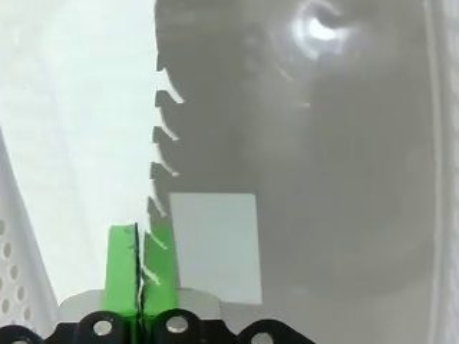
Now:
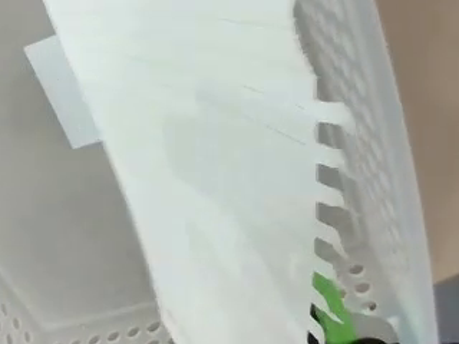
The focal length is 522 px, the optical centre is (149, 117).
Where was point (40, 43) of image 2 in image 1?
[185, 197]
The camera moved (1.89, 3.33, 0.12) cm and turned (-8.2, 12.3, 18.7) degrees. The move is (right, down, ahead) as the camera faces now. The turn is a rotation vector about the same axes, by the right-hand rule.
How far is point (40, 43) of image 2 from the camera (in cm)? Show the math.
Match in image 1: (185, 197)
Lens distortion: small
With the camera's turn undone = (185, 197) rotated by (8.2, -12.3, -18.7) degrees = (86, 125)
Disparity in y = 125 - 43 = 82 px
Pixels from centre = 125 - 117 = 8 px
Depth = (focal length · move down - pixels from centre · move ahead) / disparity = (522 · 3.33 - 8 · 0.12) / 82 = (1738.26 - 0.96) / 82 = 1737.3 / 82 = 21.2 cm
